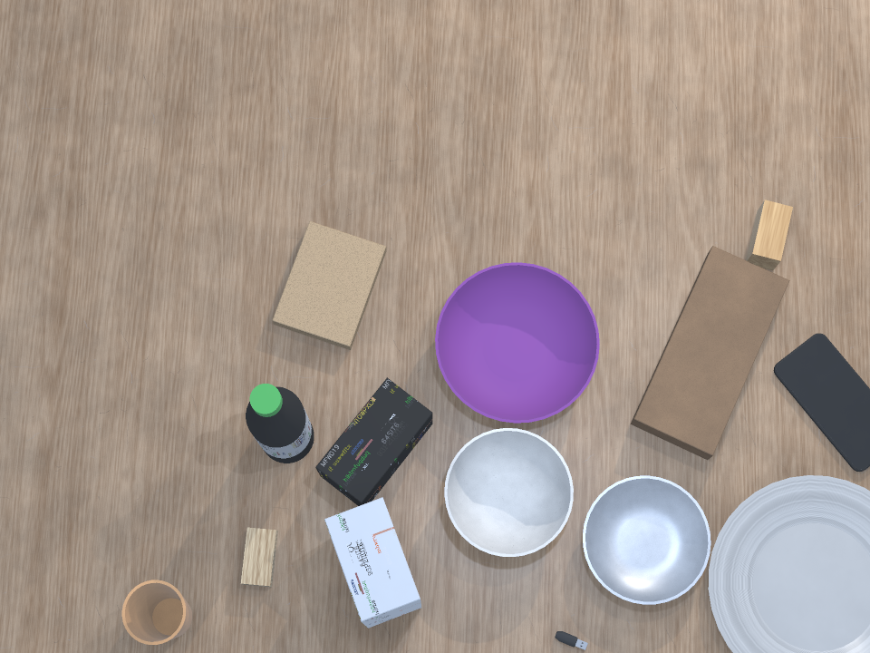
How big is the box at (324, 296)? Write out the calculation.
Physical size ≈ 12.5 cm
Edges: (310, 336), (348, 234)
Size in the image = sqrt((348 - 310)^2 + (336 - 234)^2) = 109 px
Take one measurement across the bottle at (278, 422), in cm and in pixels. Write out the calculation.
Physical size ≈ 5.8 cm
Edges: (253, 435), (304, 410)
Size in the image = sqrt((304 - 253)^2 + (435 - 410)^2) = 57 px
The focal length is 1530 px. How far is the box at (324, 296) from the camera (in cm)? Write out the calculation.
Distance from the camera = focal length * physical size / size in the image = 1530 * 12.5 / 109 = 175.5 cm
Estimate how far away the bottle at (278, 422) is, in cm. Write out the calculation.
Distance from the camera = focal length * physical size / size in the image = 1530 * 5.8 / 57 = 155.7 cm
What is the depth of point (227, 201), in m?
1.76
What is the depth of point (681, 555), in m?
1.66
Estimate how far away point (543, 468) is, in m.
1.68
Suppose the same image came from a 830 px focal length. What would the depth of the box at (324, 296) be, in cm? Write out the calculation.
Distance from the camera = focal length * physical size / size in the image = 830 * 12.5 / 109 = 95.2 cm
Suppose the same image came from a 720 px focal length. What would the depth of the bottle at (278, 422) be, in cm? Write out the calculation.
Distance from the camera = focal length * physical size / size in the image = 720 * 5.8 / 57 = 73.3 cm
